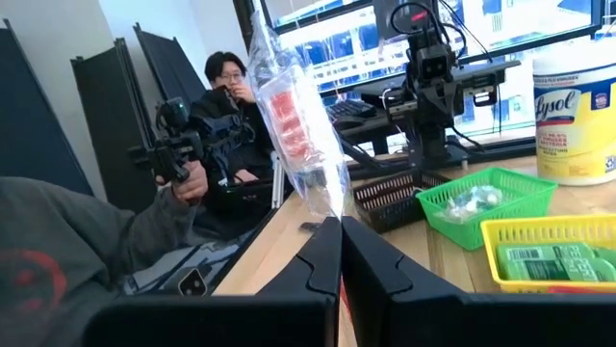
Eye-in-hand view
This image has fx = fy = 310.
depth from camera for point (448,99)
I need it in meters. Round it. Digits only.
0.6
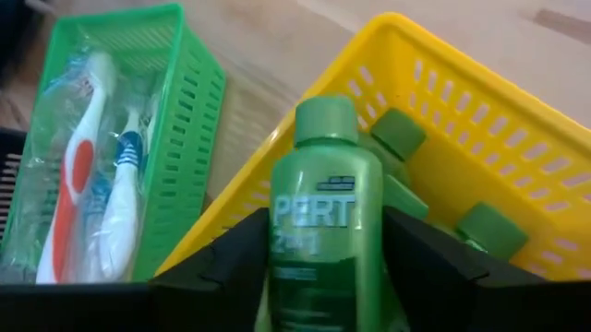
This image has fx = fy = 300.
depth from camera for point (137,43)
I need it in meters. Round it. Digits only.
0.2
